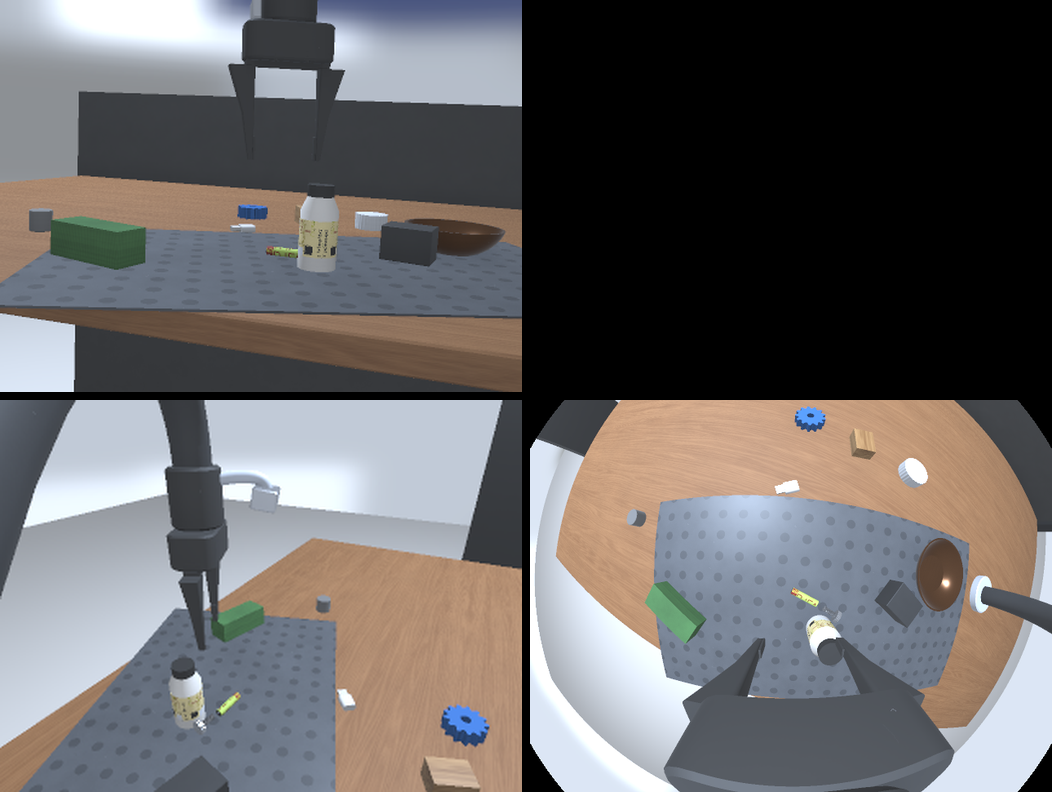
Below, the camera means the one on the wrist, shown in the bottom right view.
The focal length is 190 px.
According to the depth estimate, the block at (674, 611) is 0.247 m from the camera.
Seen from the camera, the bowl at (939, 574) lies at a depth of 0.278 m.
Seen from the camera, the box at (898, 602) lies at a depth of 0.246 m.
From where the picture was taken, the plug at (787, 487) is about 0.247 m away.
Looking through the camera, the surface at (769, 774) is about 0.031 m away.
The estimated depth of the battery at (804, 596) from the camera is 0.275 m.
